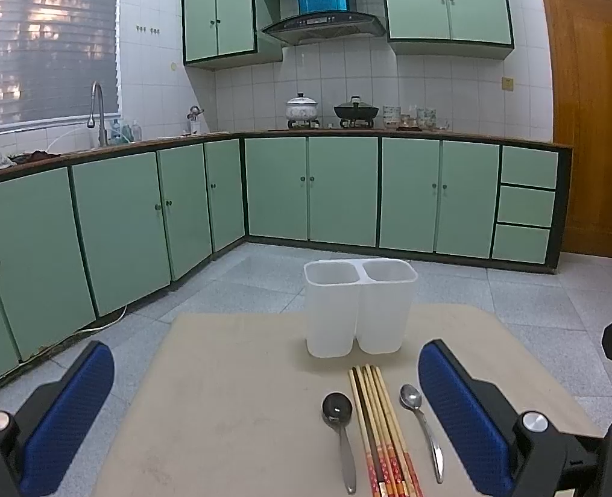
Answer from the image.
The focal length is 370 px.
**Question:** I'm trying to tell which is farther from the camera, the beige table seen at [241, 481] or the silver spoon seen at [423, 424].
**Answer:** The silver spoon.

**Question:** I'm trying to tell which is farther from the camera, the white two-compartment holder seen at [359, 306] or the black spoon seen at [339, 422].
**Answer:** The white two-compartment holder.

**Question:** I'm trying to tell which is farther from the camera, the spot at [342, 226] or the spot at [466, 191].
**Answer:** The spot at [342, 226].

**Question:** I'm trying to tell which is farther from the camera, the spot at [48, 53] or the spot at [400, 132].
**Answer:** The spot at [400, 132].

**Question:** I'm trying to tell which is farther from the camera, the spot at [544, 275] or the spot at [72, 25].
**Answer:** The spot at [544, 275].

**Question:** Is the gap between the camera and the spot at [413, 234] smaller than 13ft? Answer yes or no.
**Answer:** Yes.

